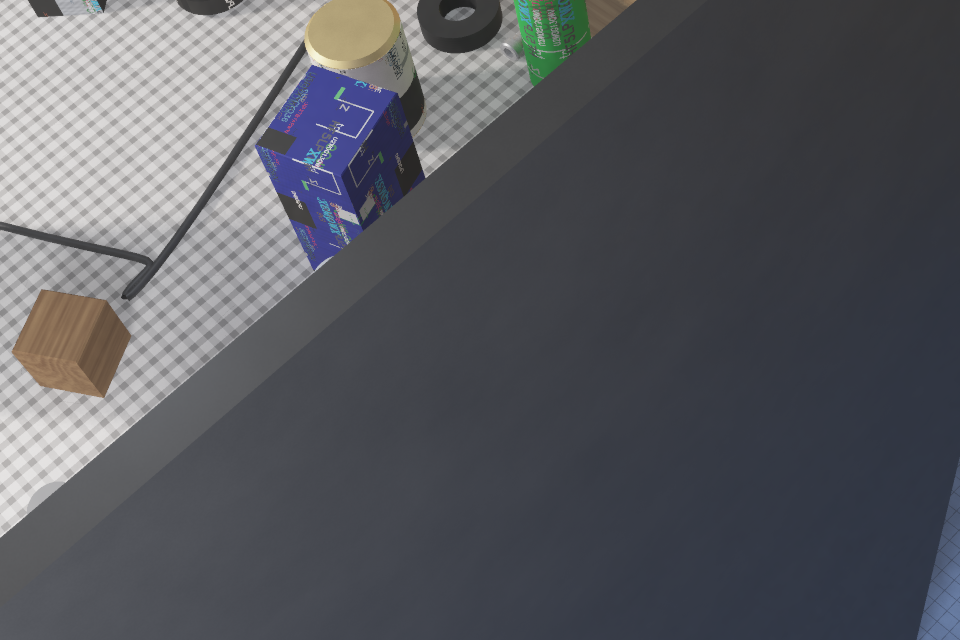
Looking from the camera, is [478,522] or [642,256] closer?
[642,256]

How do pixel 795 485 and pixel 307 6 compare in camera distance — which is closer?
pixel 795 485

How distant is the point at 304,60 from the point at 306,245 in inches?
10.45

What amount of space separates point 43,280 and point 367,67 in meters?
0.314

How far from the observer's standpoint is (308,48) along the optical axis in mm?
1145

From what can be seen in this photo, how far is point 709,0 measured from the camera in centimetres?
55.3

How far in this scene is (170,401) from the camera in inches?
19.73

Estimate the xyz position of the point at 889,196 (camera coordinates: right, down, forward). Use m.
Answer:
(0.213, -0.064, 0.799)

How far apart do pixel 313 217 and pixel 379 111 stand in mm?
95

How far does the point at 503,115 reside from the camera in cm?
54.0

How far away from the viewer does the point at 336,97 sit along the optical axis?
0.993 meters

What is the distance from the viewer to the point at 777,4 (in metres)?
0.590

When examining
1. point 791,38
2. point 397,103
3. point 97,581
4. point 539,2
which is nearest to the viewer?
point 97,581

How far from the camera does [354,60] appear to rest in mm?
1128

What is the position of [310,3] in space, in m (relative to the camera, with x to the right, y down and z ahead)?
(-0.146, -0.272, 1.317)

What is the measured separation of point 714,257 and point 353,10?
21.47 inches

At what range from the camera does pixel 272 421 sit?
1.697 feet
